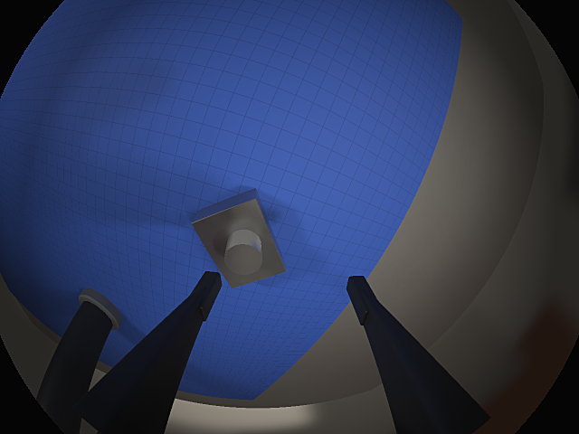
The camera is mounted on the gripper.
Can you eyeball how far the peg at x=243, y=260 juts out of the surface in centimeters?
2.2 cm
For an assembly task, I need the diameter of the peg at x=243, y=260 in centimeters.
2.9 cm
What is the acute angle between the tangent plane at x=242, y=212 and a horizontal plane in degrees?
0 deg
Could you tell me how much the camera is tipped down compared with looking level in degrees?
64 deg
